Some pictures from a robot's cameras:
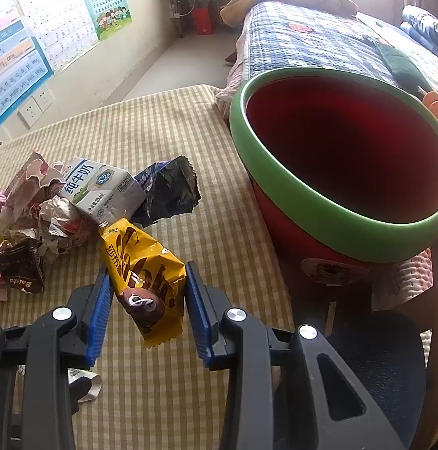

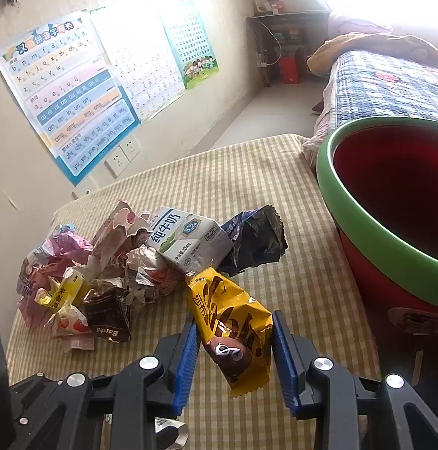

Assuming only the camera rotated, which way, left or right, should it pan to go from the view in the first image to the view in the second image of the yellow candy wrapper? left
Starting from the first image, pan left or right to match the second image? left
